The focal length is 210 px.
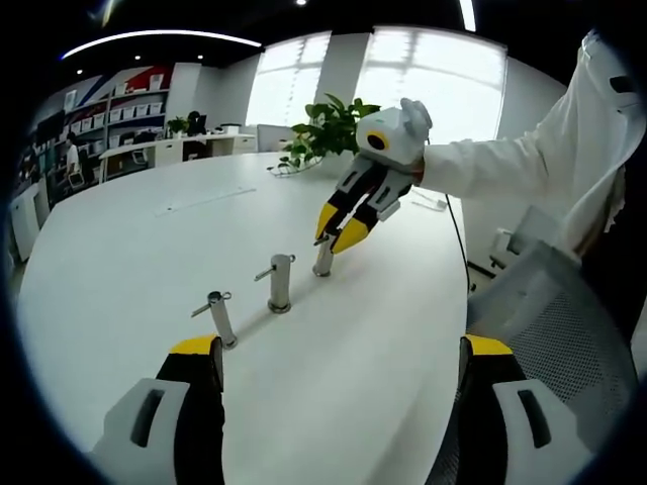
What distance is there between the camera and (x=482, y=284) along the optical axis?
5.686 feet

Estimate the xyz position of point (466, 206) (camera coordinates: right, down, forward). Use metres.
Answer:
(1.388, -0.424, 1.953)

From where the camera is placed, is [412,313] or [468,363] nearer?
[468,363]

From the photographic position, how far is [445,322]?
25.4cm

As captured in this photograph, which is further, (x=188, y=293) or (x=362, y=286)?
(x=362, y=286)

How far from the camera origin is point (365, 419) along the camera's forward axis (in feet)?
0.441

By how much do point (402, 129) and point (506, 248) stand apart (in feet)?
6.773

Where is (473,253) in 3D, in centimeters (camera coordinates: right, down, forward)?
(153.1, 7.7, 203.5)

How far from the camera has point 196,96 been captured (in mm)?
3255

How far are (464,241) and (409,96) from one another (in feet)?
7.270

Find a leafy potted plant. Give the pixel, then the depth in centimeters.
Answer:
(329, 126), 74.9 centimeters

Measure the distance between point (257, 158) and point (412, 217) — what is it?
2.778ft

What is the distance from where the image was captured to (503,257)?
4.197 feet

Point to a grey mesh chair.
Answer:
[566,332]

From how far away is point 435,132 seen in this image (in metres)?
1.911

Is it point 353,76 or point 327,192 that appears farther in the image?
point 353,76

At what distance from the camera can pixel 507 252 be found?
140.6 cm

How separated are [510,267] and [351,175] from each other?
284 millimetres

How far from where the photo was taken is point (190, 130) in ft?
7.864
